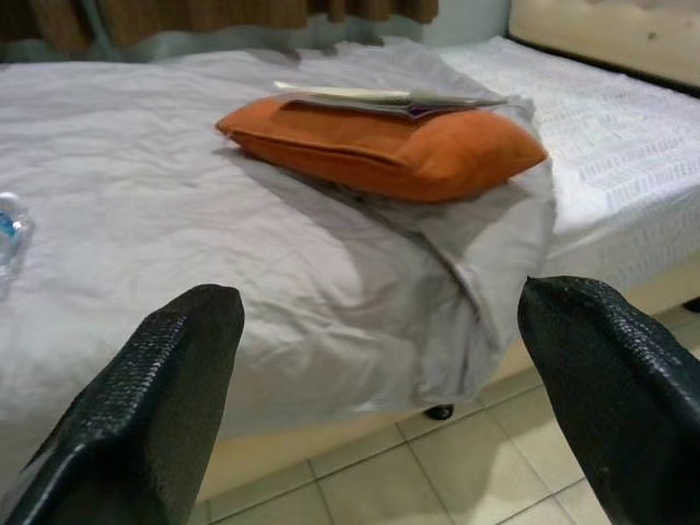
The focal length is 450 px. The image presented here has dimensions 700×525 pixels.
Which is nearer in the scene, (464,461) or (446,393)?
(446,393)

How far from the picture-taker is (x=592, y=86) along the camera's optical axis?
1.113 m

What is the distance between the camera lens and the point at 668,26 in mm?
1069

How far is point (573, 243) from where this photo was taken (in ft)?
2.173

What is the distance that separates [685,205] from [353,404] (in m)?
0.661

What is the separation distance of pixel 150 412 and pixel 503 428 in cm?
91.0

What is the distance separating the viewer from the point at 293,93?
0.602 meters

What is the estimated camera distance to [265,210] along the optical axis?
0.619 m

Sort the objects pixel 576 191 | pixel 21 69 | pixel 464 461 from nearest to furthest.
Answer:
pixel 576 191 → pixel 464 461 → pixel 21 69

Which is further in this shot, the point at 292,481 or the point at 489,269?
the point at 292,481

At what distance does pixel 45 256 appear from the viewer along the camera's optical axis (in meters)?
0.521

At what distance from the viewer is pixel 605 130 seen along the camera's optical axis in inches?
35.37

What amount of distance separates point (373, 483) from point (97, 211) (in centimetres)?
62.5

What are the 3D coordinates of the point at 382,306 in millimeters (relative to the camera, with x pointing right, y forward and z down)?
(36, 544, 55)

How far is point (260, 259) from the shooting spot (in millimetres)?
537

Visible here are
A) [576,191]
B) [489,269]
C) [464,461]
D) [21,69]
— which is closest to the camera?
[489,269]

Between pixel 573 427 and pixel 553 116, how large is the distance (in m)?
1.018

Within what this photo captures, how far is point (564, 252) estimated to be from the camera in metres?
0.658

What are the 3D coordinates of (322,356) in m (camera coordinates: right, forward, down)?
(-0.035, 0.506, 0.107)

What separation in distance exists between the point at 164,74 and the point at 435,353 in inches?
35.21

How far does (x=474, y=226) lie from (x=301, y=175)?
29.0 cm

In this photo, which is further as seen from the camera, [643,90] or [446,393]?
[643,90]

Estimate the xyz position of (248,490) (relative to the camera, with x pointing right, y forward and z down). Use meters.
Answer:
(-0.181, 0.770, 0.397)
